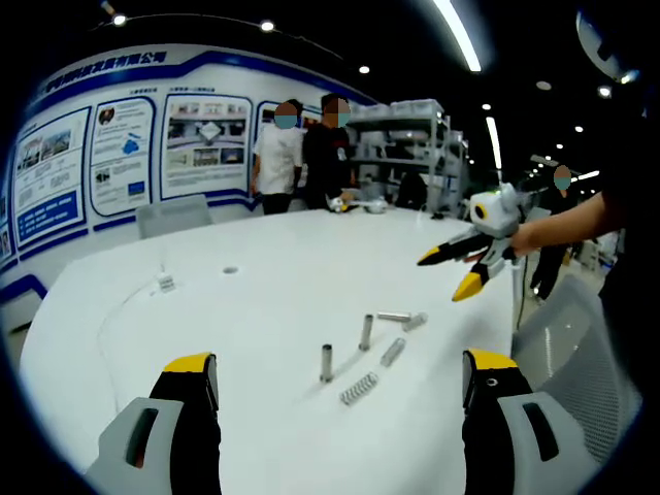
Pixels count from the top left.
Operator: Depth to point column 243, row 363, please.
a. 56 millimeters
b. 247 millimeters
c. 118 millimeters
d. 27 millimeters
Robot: b
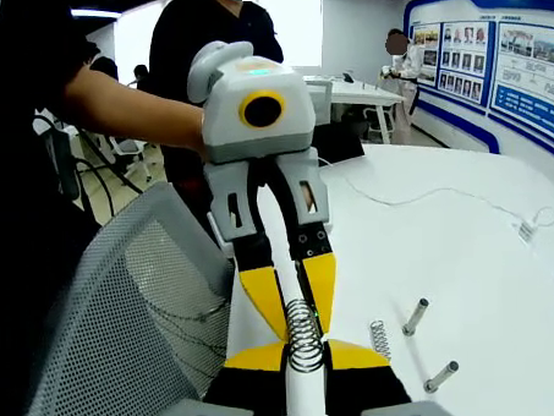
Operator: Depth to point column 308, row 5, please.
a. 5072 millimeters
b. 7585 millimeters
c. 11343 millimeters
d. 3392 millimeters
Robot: d
